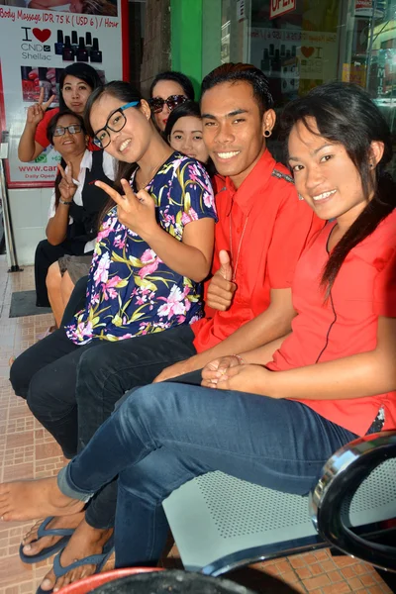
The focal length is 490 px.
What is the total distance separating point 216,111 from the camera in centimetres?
160

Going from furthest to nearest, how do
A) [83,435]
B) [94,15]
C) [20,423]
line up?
[94,15], [20,423], [83,435]

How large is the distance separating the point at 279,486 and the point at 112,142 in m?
1.25

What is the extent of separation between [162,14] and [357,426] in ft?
13.6

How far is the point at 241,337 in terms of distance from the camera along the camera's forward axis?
1.54 metres

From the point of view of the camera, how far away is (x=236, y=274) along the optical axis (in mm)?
1651

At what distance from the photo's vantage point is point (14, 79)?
14.3ft

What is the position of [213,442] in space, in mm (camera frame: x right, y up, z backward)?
(35, -331, -1114)

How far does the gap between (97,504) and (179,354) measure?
0.52 meters

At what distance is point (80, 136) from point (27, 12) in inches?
84.6

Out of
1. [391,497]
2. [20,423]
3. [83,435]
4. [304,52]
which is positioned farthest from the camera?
[304,52]

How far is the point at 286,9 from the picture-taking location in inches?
137

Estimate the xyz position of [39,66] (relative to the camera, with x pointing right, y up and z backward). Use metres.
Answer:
(-1.42, 2.05, -4.34)

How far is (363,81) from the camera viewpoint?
2.89 metres

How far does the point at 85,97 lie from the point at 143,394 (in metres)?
2.58

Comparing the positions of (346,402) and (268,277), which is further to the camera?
(268,277)

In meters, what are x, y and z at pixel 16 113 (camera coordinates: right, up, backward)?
(-1.66, 1.68, -4.46)

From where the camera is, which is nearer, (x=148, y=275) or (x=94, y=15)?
(x=148, y=275)

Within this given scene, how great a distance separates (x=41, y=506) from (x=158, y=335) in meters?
0.64

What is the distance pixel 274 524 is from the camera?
3.53 ft

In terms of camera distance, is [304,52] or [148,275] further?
[304,52]

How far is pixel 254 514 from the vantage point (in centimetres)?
110

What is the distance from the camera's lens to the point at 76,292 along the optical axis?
2047mm
